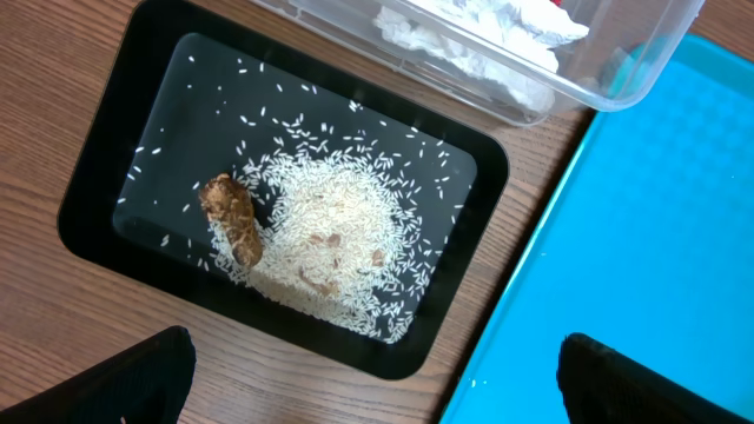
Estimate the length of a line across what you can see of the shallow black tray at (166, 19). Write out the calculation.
Real span ≈ 27.2 cm
Edges: (97, 114), (467, 266)
Span in pixels = √((467 - 97)² + (266 - 114)²) = 400 px
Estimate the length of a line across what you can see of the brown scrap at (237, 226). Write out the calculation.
Real span ≈ 6.7 cm
Edges: (214, 180), (256, 264)
Span in pixels = √((256 - 214)² + (264 - 180)²) = 94 px
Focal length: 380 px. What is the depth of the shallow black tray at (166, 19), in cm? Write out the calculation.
Depth = focal length · real span / span in pixels = 380 · 27.2 / 400 = 25.8 cm
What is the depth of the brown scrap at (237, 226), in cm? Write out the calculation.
Depth = focal length · real span / span in pixels = 380 · 6.7 / 94 = 27.1 cm
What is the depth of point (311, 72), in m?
0.277
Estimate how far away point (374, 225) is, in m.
0.294
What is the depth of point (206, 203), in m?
0.274
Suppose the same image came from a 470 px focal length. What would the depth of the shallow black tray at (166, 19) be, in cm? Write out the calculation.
Depth = focal length · real span / span in pixels = 470 · 27.2 / 400 = 32.0 cm
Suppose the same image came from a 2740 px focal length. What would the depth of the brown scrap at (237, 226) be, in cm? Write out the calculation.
Depth = focal length · real span / span in pixels = 2740 · 6.7 / 94 = 195.3 cm
